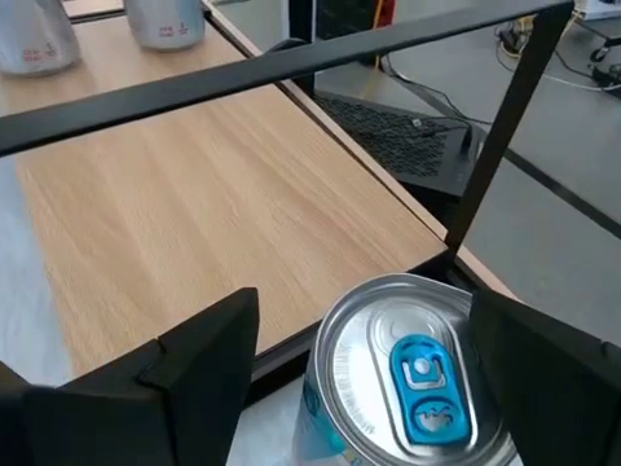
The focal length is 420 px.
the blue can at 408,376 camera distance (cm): 10.1
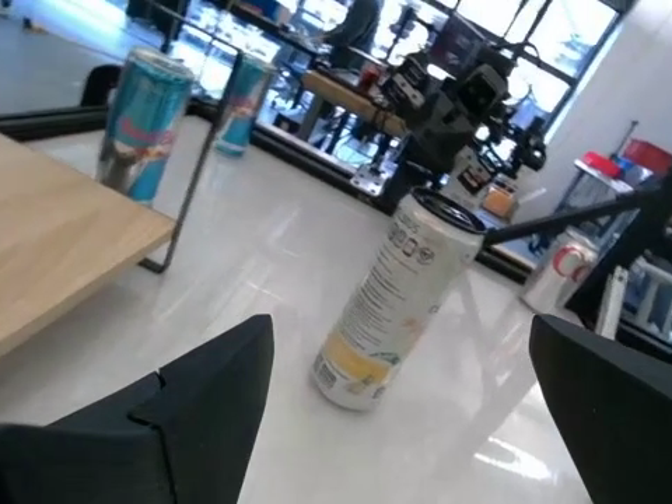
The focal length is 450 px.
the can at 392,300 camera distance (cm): 28.2
